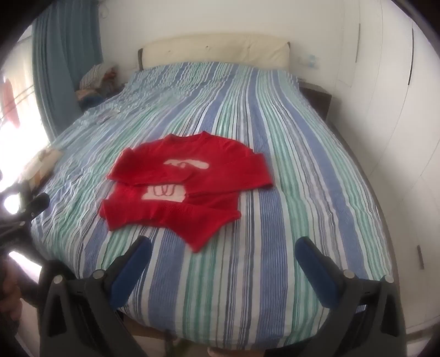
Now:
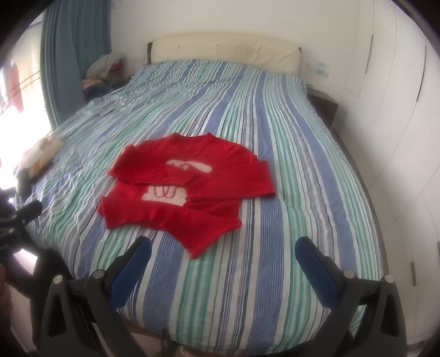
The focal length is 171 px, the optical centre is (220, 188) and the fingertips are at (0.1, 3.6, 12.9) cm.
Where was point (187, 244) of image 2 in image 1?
[188, 239]
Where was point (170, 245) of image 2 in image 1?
[171, 240]
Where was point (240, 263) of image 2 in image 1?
[242, 254]
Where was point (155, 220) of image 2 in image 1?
[156, 218]
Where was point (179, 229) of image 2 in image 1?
[180, 225]
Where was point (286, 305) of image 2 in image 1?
[293, 295]
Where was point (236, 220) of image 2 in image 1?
[236, 211]
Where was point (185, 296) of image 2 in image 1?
[189, 291]
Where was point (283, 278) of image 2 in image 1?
[287, 266]
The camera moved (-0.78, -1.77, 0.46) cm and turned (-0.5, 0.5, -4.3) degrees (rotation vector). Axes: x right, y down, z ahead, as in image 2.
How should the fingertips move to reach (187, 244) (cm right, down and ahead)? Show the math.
Match in image 1: (188, 239)
Lens distortion: small
Without the rotation = (188, 239) rotated by (0.5, -0.5, 4.3) degrees = (183, 235)
Parallax in y = 235 - 244 = -9 px, too small to triangulate
Depth by eye ≈ 32.2 cm
Right of the camera ≈ -6.7 cm
Down from the camera ≈ 11.1 cm
From the fingertips = (right, down, depth) - fingertips = (-6.7, 11.1, 32.2) - (0.1, 3.6, 12.9) = (-6.8, 7.5, 19.3) cm
Between the fingers? no
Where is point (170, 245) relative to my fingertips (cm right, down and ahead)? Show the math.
Match in image 1: (171, 240)
Lens distortion: small
Without the rotation = (171, 240) rotated by (0.5, -0.5, 4.3) degrees = (166, 235)
Parallax in y = 235 - 245 = -10 px
Pixels from centre = 235 - 188 = 47 px
Depth = (focal length × move down - pixels from centre × move ahead) / parallax = (171 × (-1.77) - 47 × 0.46) / (-10) = (-302.67 - 21.62) / (-10) = -324.29 / (-10) = 32.4 cm
Right of the camera ≈ -10.3 cm
Down from the camera ≈ 11.5 cm
From the fingertips = (right, down, depth) - fingertips = (-10.3, 11.5, 32.4) - (0.1, 3.6, 12.9) = (-10.4, 7.9, 19.5) cm
Between the fingers? no
